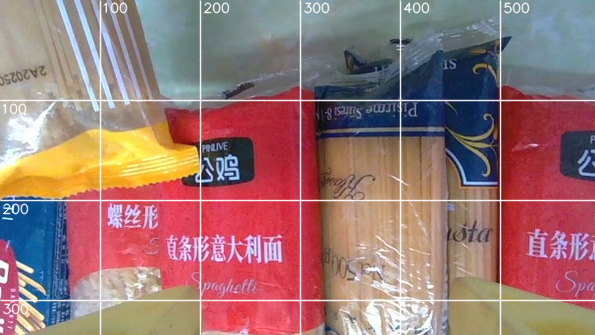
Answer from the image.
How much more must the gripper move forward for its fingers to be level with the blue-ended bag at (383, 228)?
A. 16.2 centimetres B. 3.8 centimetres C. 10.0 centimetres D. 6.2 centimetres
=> D
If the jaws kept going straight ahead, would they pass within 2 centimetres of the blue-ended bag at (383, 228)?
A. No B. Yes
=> A
